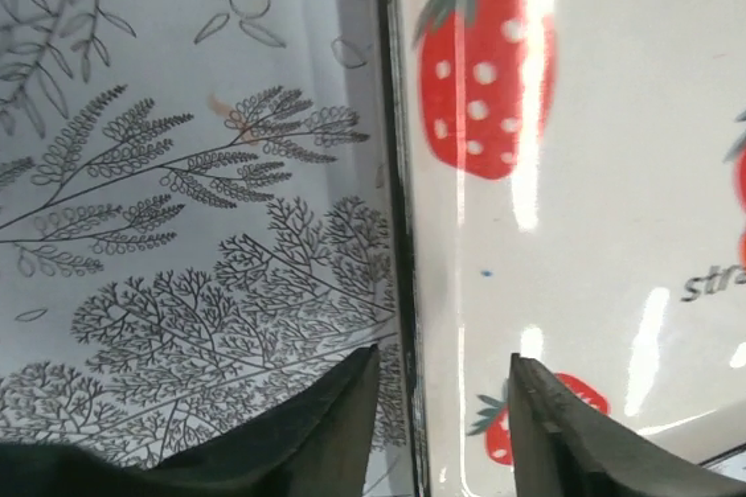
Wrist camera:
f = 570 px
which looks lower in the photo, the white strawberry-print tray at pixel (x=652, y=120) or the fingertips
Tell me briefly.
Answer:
The fingertips are lower in the photo.
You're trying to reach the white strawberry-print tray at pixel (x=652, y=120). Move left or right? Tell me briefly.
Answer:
Easy: right.
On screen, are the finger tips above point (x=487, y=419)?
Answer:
Yes.
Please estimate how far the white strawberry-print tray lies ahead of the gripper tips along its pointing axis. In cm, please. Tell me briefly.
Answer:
Roughly 7.6 centimetres ahead of the tips.
